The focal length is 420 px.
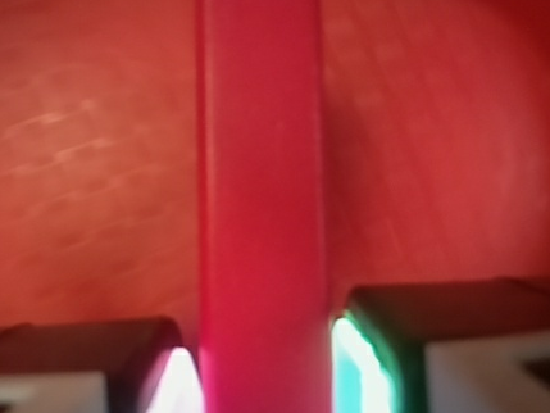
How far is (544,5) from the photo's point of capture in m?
0.092

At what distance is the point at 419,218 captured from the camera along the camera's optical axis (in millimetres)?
94

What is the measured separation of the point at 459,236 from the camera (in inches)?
3.72

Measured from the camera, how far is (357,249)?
0.305 ft

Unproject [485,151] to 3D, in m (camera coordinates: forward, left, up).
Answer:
(0.096, -0.048, 0.012)

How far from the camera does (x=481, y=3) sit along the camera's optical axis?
0.317 feet

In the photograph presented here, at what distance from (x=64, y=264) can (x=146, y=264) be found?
1.7cm

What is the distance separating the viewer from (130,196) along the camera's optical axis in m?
0.088

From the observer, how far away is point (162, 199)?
0.088 meters

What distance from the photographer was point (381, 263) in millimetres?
93

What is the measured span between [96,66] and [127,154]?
0.021 metres

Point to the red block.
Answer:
(260, 231)

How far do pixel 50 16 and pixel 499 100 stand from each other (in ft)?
0.342

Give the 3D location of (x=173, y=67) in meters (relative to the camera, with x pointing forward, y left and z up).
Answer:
(0.090, 0.022, 0.030)
